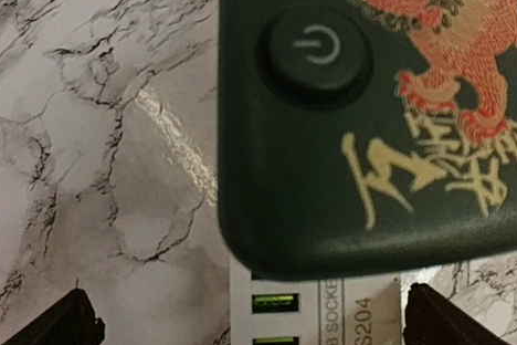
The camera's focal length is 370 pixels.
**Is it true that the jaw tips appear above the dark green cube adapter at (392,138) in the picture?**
No.

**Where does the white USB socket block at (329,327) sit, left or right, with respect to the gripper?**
Right.

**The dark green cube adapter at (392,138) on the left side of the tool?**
No.

